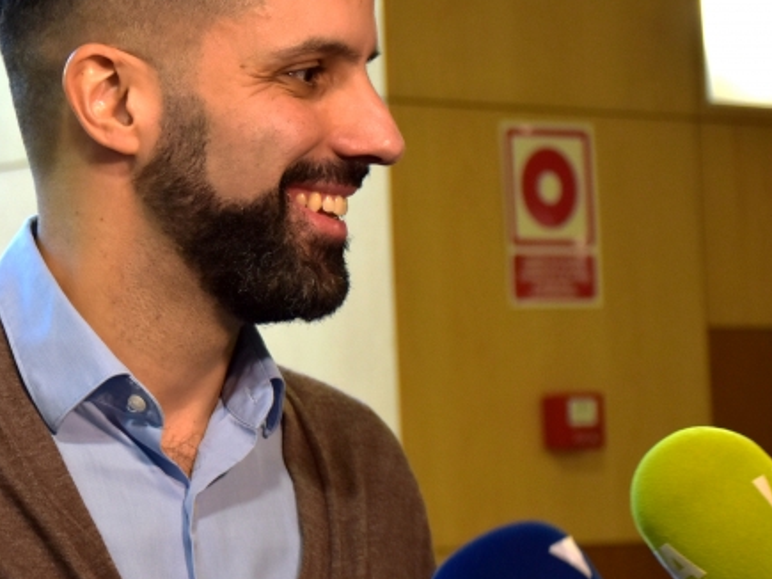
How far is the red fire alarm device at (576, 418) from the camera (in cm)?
324.4
